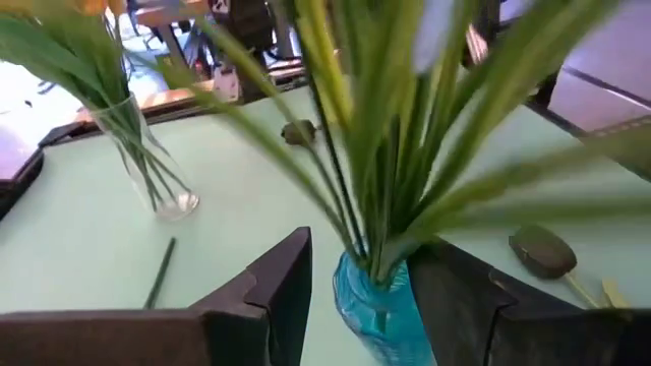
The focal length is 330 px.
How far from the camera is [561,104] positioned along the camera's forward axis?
6.140 ft

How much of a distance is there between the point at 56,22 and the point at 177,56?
1.681 metres

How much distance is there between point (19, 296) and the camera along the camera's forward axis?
329 mm

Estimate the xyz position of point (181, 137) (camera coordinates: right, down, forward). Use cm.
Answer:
(-23.4, -7.7, 52.2)

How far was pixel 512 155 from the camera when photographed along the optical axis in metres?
0.374

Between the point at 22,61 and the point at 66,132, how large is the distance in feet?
1.327

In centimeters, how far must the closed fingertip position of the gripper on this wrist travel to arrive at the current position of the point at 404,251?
1.8

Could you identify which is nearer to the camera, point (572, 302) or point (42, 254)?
point (572, 302)

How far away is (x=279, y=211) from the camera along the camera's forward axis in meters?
0.367

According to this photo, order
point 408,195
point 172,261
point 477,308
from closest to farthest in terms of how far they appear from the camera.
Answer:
1. point 477,308
2. point 408,195
3. point 172,261

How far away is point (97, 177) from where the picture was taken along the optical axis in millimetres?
470

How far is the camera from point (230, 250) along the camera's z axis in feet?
1.099

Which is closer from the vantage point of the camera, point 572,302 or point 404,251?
point 404,251

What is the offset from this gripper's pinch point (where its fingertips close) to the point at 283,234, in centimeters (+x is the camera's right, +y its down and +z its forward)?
(-5.7, 3.1, 23.1)

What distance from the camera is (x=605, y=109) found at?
5.809 ft

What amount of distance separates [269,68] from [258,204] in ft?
1.038

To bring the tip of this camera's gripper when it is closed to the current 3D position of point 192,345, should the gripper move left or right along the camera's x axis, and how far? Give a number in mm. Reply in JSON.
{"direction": "left", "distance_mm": 25}

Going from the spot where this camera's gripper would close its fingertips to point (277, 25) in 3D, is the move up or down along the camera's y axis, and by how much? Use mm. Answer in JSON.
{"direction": "up", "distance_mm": 270}

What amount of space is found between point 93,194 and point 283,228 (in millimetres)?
289

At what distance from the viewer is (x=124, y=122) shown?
1.013 feet

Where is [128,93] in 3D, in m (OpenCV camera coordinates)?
(-0.188, -0.087, 0.306)

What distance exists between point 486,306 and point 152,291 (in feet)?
1.069

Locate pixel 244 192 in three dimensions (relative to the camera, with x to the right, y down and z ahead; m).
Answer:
(-0.102, 0.008, 0.400)

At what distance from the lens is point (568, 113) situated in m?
1.795

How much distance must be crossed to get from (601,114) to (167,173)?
217.9 centimetres

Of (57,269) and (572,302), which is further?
(57,269)

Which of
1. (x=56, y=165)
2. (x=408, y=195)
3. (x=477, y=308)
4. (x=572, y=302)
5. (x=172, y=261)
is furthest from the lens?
(x=56, y=165)
